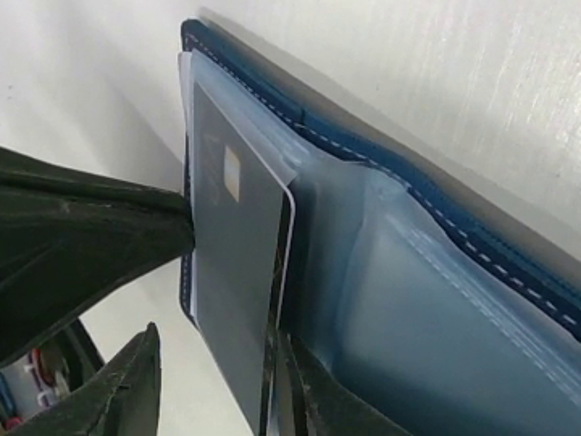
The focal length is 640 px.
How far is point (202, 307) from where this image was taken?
0.191 metres

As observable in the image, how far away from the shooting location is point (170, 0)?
0.179 metres

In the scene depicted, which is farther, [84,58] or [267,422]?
[84,58]

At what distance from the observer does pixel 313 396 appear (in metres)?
0.100

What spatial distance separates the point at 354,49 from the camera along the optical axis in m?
0.124

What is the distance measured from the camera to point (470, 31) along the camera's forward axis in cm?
10.3

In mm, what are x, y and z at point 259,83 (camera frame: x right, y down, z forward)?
(-7, -29, 141)

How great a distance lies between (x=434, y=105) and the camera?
112 millimetres

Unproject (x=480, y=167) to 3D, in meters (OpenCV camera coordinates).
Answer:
(0.031, -0.008, 0.107)

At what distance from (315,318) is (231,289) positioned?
0.035 m

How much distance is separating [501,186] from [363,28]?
0.040 meters

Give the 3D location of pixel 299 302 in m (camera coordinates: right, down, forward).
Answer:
(0.002, 0.019, 0.138)

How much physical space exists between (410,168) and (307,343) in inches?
1.90

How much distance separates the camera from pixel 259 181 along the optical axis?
13.2 centimetres

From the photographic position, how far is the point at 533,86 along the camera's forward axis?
9.6 cm

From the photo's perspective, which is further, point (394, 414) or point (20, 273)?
point (20, 273)

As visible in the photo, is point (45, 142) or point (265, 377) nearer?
point (265, 377)

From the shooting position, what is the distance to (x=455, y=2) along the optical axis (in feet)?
0.341

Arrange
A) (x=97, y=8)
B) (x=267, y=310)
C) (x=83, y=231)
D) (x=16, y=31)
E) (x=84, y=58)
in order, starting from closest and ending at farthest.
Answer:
(x=267, y=310)
(x=83, y=231)
(x=97, y=8)
(x=84, y=58)
(x=16, y=31)

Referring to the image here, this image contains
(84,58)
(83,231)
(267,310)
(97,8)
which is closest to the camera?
(267,310)

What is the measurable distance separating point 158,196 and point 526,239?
0.109m

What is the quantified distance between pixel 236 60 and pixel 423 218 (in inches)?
2.57

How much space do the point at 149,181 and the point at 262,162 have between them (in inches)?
4.19
